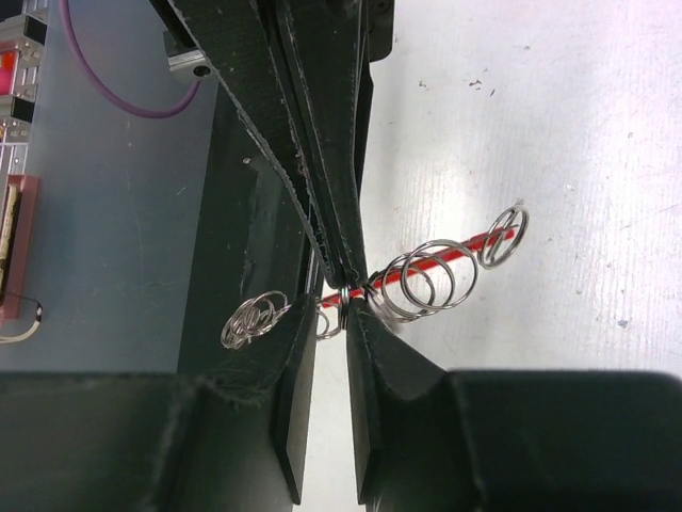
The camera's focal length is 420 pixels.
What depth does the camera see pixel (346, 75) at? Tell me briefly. 0.10 m.
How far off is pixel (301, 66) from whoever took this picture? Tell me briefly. Roughly 0.10 m from the viewpoint.
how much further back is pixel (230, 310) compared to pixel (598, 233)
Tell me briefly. 0.13 m.
